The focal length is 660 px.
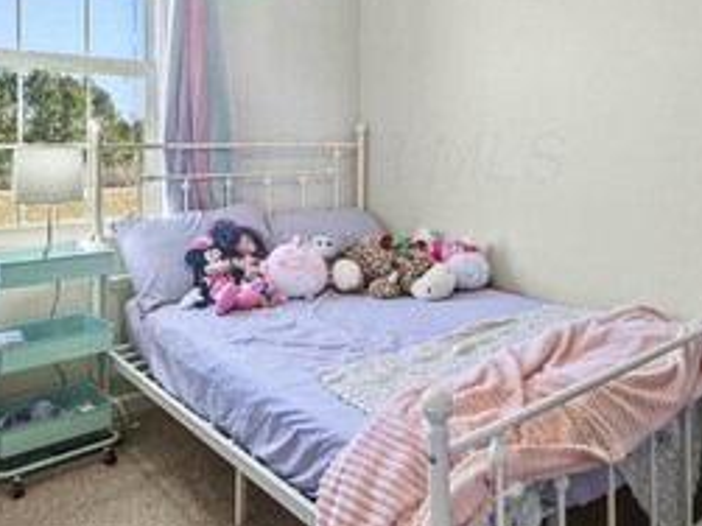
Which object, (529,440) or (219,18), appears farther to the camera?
(219,18)

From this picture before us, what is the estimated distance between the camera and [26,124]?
2813 millimetres

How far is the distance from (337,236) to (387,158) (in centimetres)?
59

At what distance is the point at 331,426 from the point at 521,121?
1.74m

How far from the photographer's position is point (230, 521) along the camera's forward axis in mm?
2325

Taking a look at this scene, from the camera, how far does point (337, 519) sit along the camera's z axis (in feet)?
4.73

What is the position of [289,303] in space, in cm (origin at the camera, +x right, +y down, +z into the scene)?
(-24, 14, 277)

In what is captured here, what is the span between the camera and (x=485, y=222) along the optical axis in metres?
3.11

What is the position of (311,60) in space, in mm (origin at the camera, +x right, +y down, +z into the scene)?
(-206, -1136, 3500)

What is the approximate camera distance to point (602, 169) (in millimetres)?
2568

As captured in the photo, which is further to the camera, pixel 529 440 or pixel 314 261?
pixel 314 261

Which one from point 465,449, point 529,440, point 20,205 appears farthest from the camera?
point 20,205

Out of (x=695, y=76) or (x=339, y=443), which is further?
(x=695, y=76)

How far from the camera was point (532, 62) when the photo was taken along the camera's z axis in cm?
276

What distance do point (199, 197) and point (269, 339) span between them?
3.67ft

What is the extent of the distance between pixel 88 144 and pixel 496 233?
6.12ft

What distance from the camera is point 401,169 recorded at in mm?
3521

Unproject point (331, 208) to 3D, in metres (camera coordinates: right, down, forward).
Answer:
(-0.10, -0.33, 3.67)

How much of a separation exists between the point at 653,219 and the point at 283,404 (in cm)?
154

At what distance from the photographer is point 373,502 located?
141 cm

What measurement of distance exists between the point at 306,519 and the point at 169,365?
99cm

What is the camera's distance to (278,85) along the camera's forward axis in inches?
134

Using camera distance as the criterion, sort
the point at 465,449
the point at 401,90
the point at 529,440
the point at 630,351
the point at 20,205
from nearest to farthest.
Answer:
1. the point at 465,449
2. the point at 529,440
3. the point at 630,351
4. the point at 20,205
5. the point at 401,90
